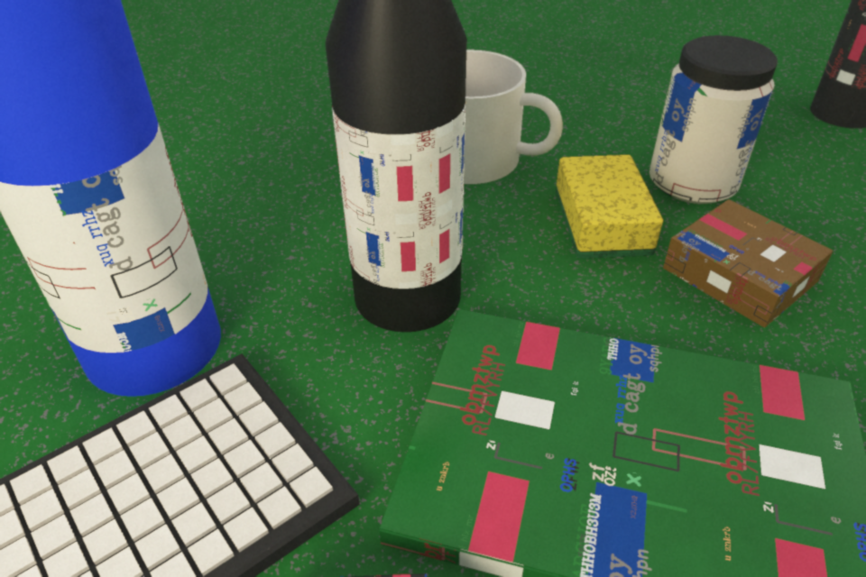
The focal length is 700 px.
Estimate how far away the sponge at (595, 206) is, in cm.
53.4
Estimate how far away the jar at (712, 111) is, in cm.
52.6
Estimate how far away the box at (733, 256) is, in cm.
46.5
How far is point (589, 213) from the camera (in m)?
0.51
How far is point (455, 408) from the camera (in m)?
0.40
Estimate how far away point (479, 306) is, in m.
0.49
